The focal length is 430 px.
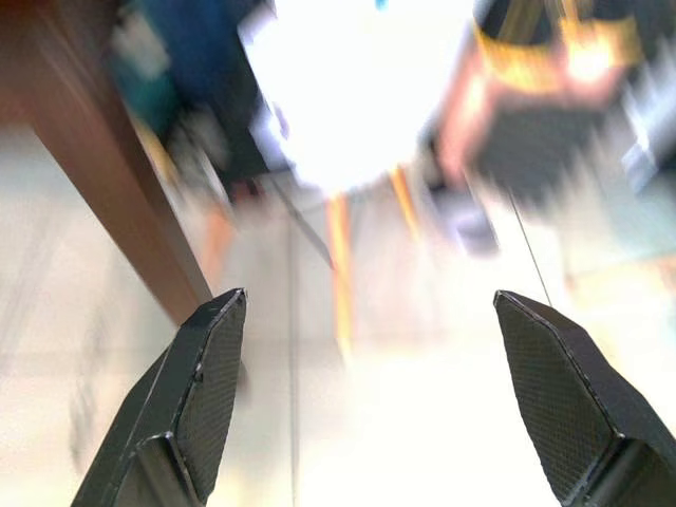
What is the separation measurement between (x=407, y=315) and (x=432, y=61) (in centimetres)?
57.9

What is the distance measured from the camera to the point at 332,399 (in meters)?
0.788

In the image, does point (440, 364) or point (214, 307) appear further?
point (440, 364)

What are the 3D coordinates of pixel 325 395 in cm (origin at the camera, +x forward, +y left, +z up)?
(79.1, 2.3, -27.3)

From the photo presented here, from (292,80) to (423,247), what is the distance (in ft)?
2.093

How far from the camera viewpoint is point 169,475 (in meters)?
0.069

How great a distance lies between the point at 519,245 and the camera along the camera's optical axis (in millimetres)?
951

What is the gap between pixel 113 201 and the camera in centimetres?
27.3

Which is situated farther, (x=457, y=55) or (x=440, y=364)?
(x=440, y=364)

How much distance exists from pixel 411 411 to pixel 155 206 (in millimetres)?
634

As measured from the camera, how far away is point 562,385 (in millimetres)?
80

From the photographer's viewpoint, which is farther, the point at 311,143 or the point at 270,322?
the point at 270,322

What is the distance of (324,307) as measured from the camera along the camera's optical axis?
86.9cm

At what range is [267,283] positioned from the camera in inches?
35.07

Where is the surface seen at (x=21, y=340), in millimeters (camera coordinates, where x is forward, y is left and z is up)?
(824, 607, -180)

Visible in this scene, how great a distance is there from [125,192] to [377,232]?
717 mm

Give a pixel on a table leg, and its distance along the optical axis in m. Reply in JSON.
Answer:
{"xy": [100, 180], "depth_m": 0.253}

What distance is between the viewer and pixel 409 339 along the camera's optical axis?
0.843 meters
